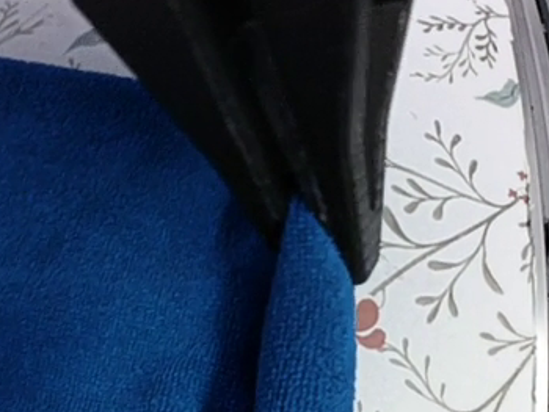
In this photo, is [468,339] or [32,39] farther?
[32,39]

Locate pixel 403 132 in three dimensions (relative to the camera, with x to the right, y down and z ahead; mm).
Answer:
(42, -24, 172)

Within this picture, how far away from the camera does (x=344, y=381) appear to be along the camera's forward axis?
0.282 ft

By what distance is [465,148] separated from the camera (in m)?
0.174

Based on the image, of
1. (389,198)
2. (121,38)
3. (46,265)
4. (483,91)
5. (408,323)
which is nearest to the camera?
(121,38)

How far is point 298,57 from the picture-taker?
0.080m

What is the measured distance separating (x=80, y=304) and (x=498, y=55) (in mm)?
189

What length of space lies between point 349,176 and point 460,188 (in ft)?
0.276

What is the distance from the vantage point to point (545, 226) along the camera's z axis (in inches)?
6.60

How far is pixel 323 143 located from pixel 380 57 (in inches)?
1.35

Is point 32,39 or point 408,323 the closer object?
point 408,323

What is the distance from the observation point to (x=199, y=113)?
9.3cm

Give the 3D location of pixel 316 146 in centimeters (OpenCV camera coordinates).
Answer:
(0.7, -1.0, 9.0)

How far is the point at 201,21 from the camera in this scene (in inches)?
3.41

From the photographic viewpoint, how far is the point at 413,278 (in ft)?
0.469

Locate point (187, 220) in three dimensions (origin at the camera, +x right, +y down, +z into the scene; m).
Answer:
(-0.021, 0.003, 0.127)

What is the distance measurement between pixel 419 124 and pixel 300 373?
0.114m

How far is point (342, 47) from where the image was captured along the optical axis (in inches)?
3.04

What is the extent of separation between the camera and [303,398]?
3.28 inches

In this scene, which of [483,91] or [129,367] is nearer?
[129,367]

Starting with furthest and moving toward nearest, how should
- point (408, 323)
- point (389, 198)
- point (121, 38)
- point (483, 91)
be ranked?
1. point (483, 91)
2. point (389, 198)
3. point (408, 323)
4. point (121, 38)

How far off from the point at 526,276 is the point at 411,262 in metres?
0.040

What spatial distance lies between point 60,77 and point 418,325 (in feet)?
0.397
